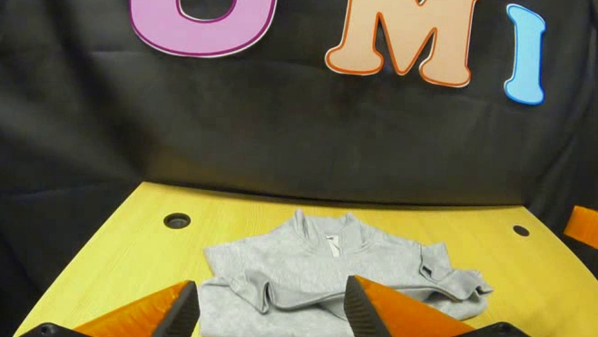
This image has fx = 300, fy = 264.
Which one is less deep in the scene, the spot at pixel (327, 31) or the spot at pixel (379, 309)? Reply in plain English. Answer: Comparing the spot at pixel (327, 31) with the spot at pixel (379, 309), the nearer to the camera is the spot at pixel (379, 309).
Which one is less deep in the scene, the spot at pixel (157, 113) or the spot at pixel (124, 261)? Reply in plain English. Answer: Comparing the spot at pixel (157, 113) with the spot at pixel (124, 261), the nearer to the camera is the spot at pixel (124, 261).
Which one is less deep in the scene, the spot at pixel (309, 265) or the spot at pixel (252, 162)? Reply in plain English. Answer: Comparing the spot at pixel (309, 265) with the spot at pixel (252, 162), the nearer to the camera is the spot at pixel (309, 265).
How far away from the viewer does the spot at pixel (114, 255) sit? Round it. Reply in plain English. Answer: The depth of the spot at pixel (114, 255) is 39 centimetres.
